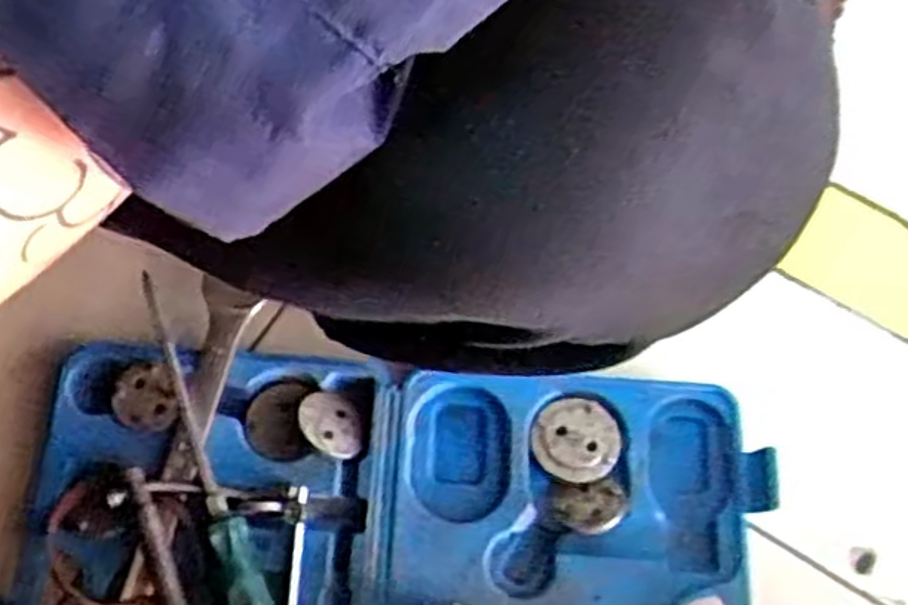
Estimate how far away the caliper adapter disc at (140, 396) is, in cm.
57.1
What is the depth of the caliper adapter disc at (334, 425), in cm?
57.1
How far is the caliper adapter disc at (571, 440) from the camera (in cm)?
56.4
